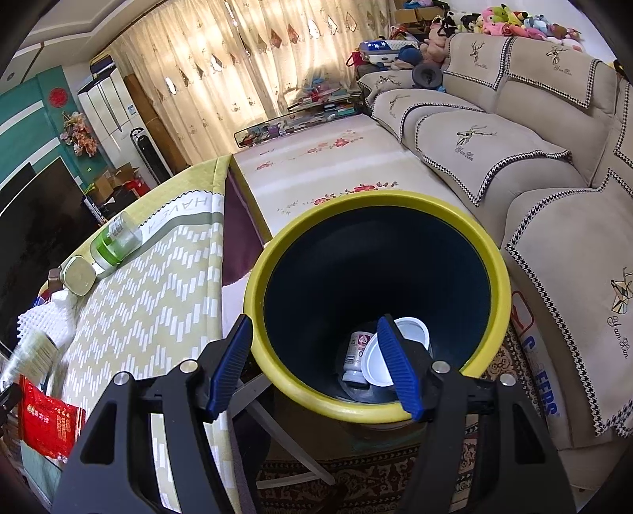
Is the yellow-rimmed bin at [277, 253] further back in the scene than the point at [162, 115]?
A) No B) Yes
A
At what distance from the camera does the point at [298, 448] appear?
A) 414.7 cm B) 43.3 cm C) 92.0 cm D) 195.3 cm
B
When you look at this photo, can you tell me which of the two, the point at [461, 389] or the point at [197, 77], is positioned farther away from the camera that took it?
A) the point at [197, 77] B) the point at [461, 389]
A
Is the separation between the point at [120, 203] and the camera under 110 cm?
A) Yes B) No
B
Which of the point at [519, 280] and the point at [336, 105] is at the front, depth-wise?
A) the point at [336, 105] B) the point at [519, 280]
B
